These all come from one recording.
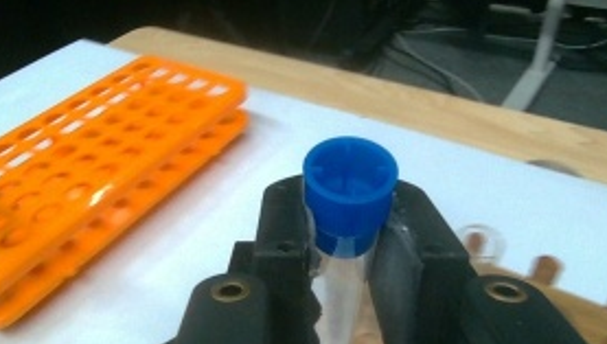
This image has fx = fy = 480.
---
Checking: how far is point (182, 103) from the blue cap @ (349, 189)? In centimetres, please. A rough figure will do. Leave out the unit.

30

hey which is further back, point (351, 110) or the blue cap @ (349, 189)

point (351, 110)

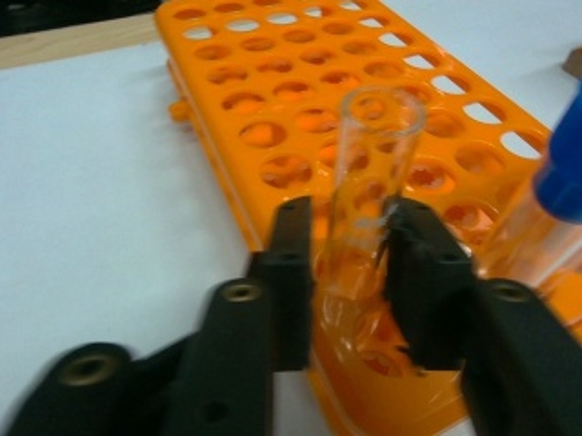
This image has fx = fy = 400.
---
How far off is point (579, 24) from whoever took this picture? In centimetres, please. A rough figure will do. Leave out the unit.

31

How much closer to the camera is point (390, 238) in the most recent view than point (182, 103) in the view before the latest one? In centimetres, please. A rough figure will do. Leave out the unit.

27

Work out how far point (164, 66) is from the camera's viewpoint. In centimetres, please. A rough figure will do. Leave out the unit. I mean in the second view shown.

27

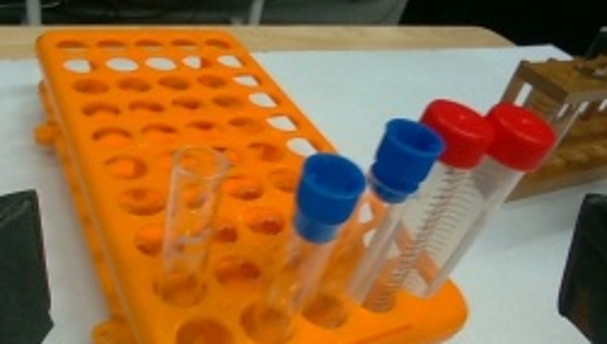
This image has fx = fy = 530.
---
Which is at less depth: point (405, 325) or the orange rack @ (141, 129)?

point (405, 325)

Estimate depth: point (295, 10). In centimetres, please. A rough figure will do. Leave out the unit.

237

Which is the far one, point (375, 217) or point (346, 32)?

point (346, 32)

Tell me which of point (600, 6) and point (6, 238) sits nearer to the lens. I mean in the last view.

point (6, 238)

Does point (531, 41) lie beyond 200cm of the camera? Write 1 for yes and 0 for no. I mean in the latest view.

0

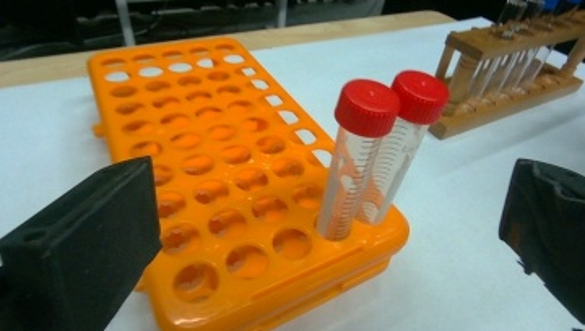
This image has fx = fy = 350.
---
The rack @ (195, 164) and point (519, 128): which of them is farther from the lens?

point (519, 128)

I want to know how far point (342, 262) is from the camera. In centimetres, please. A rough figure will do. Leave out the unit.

16

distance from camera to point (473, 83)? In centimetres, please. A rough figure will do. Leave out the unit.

32

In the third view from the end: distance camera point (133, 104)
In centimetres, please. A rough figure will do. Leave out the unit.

25

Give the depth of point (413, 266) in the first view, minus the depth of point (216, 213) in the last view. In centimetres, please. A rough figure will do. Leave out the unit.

-10

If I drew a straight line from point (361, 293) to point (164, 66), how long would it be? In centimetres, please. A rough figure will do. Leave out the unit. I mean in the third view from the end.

24

